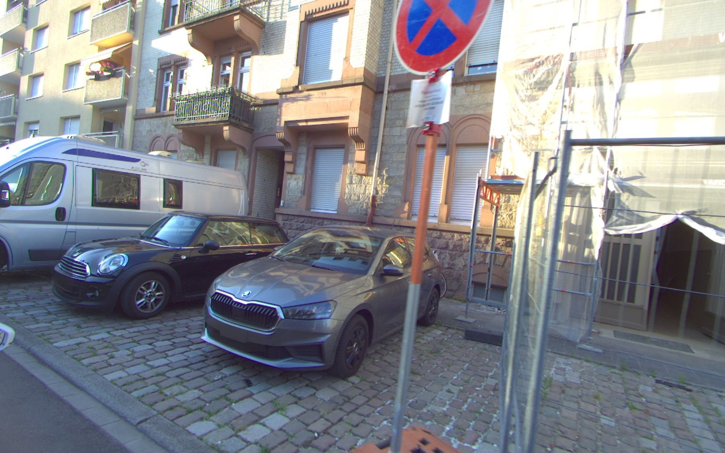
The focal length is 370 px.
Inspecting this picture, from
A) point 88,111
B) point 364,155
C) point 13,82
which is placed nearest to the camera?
point 364,155

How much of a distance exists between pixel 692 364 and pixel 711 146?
5.53m

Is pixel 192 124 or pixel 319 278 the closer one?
pixel 319 278

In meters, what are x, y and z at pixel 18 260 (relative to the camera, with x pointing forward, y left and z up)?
(5.78, 5.36, -0.36)

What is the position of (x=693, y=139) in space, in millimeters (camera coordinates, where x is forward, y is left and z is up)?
(1483, -1312, 372)

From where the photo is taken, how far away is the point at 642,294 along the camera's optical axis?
23.9 feet

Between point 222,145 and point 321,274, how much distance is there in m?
10.8

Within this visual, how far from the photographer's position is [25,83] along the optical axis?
75.0 ft

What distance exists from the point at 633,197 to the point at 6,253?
987 centimetres

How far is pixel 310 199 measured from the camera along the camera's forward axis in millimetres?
11076

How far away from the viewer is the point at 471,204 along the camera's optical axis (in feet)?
28.2

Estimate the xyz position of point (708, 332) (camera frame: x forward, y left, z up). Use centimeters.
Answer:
(758, -700, -187)

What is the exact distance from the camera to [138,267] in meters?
4.67

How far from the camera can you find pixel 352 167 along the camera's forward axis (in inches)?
400

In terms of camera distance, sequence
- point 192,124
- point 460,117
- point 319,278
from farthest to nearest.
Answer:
point 192,124 > point 319,278 > point 460,117

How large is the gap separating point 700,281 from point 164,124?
18134mm

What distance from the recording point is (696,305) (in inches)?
360

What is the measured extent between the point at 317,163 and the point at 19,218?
683cm

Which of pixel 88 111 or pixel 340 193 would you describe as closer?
pixel 340 193

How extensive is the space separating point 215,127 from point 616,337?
11814 millimetres

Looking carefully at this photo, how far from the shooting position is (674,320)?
9264 millimetres

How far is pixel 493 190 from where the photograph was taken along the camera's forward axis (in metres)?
7.07

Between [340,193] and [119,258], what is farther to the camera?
[340,193]
